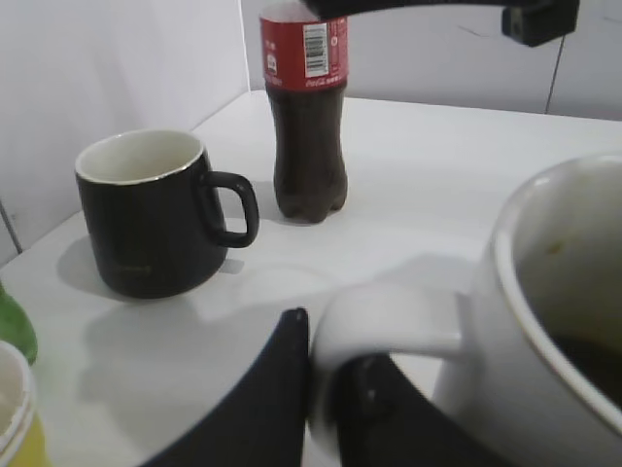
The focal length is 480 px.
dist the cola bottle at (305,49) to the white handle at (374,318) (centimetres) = 26.3
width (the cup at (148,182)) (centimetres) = 10.6
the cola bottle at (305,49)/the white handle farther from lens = cola bottle
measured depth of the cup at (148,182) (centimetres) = 28.4
